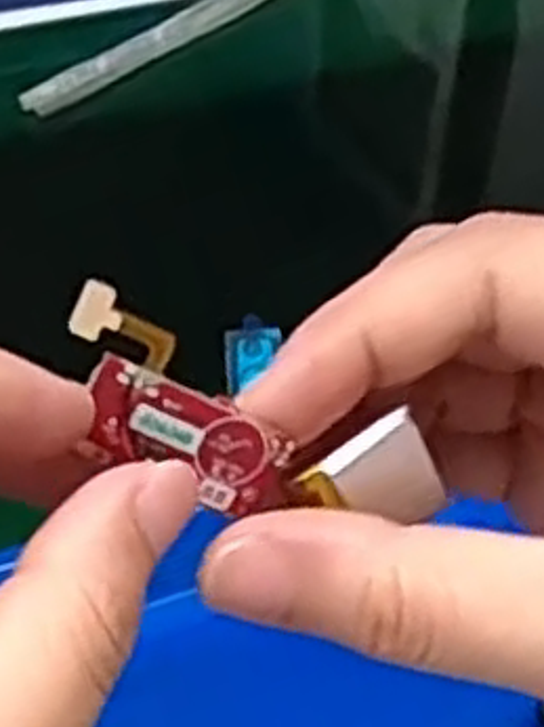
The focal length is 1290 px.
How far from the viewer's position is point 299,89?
2282 mm

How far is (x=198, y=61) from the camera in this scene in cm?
227.4

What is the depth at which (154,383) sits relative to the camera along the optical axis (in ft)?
0.553

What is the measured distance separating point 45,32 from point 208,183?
171.4 cm

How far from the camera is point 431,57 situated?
216.7 cm

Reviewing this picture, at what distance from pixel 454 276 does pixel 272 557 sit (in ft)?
0.148

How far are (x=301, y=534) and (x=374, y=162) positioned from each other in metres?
2.216

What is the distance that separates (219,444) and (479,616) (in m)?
0.042

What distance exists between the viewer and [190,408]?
171 millimetres

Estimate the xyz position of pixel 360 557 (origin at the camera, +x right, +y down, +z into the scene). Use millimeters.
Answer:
(12, 26, 168)

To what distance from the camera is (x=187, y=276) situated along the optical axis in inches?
100.35

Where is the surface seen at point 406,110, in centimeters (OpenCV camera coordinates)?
(22.7, -42.0, 224.5)

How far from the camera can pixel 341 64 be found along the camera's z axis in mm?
2224

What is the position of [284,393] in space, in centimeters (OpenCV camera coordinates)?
(0.2, 0.4, 17.5)

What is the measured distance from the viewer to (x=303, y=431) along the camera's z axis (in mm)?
177

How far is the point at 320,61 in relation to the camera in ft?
7.325

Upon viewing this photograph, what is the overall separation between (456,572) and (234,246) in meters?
2.386
